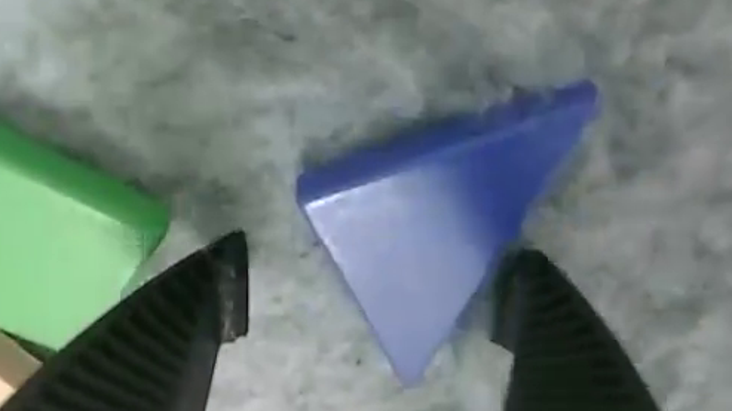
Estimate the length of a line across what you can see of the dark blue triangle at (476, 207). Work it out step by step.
True size ≈ 4.2 cm
Edge pixels: (347, 283), (568, 155)
Size in the image = √((568 - 347)² + (283 - 155)²) = 255 px
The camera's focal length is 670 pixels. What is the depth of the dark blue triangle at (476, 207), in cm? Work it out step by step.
Distance = focal length × true size / size in the image = 670 × 4.2 / 255 = 11.0 cm
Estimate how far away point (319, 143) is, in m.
0.11
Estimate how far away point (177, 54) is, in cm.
10.2
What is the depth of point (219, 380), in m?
0.14
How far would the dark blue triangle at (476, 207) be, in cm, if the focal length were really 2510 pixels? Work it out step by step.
Distance = focal length × true size / size in the image = 2510 × 4.2 / 255 = 41.3 cm
